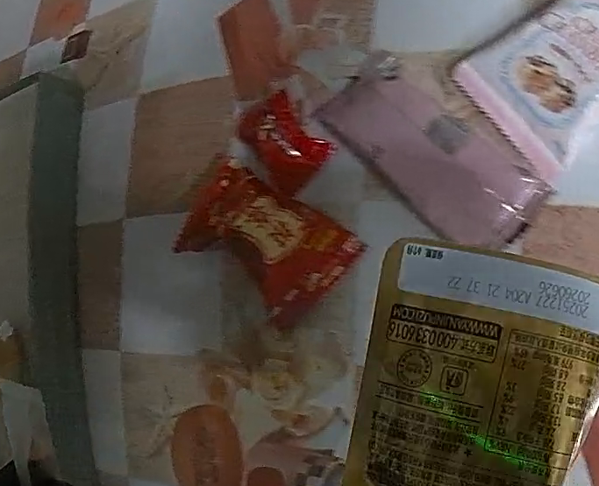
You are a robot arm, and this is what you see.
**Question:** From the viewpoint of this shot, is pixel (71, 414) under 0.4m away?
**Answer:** yes

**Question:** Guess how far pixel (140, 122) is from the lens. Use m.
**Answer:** 0.284m

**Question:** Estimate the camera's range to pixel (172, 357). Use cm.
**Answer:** 26.0cm

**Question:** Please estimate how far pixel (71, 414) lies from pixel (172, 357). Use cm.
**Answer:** 7.4cm

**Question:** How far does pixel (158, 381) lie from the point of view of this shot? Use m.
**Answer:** 0.262m

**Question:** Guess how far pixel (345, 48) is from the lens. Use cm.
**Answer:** 23.9cm

